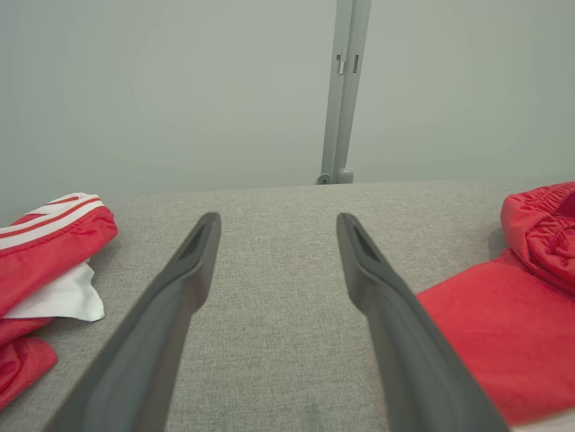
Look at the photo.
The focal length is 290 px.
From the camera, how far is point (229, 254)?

26.2 cm

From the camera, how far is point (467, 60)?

64.2 cm

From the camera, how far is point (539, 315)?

18.8 cm

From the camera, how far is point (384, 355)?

7.1 cm

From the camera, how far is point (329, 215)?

32.6 cm

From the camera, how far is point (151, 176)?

64.5 cm

